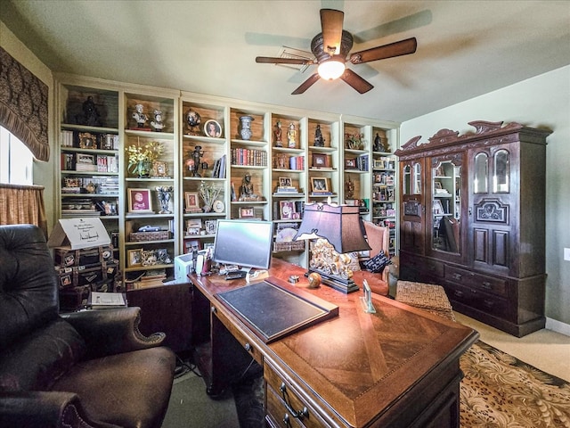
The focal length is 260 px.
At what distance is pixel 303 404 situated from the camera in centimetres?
80

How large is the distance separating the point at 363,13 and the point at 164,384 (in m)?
2.48

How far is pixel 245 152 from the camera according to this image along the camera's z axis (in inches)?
135

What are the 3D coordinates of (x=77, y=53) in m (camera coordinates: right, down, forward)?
(-1.78, -1.38, 2.20)

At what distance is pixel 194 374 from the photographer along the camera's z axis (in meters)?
2.04

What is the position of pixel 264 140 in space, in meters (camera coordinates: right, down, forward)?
(-0.28, -1.02, 3.55)

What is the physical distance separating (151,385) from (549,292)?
12.1ft

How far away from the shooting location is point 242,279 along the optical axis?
1.79m

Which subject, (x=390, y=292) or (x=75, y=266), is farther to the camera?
(x=390, y=292)

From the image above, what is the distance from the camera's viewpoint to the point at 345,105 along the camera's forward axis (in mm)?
3486

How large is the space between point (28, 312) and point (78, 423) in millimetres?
733

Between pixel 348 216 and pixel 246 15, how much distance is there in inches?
61.0

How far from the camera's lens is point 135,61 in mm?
2344

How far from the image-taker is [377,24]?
6.10 feet

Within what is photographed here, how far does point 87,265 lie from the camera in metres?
2.19

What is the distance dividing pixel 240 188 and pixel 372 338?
2.90 metres

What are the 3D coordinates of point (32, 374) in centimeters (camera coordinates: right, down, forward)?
(-104, 66, 105)

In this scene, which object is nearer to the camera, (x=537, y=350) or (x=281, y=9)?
(x=281, y=9)

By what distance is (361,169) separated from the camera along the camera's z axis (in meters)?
4.14

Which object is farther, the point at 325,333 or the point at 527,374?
the point at 527,374

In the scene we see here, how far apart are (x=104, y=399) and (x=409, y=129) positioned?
470cm

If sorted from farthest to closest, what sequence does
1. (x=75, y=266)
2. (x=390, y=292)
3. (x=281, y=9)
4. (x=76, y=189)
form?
(x=390, y=292) > (x=76, y=189) > (x=75, y=266) > (x=281, y=9)

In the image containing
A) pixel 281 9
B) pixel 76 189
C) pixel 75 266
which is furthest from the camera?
pixel 76 189
